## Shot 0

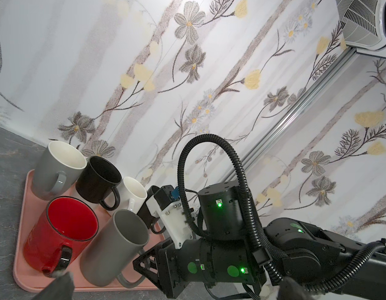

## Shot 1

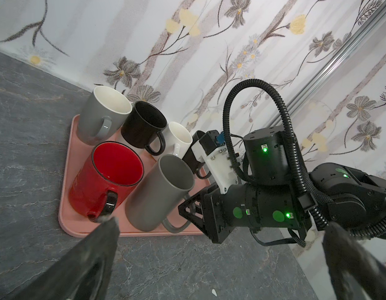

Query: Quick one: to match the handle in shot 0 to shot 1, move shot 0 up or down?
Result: up
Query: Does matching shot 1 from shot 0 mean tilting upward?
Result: no
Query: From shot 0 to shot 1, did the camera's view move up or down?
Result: down
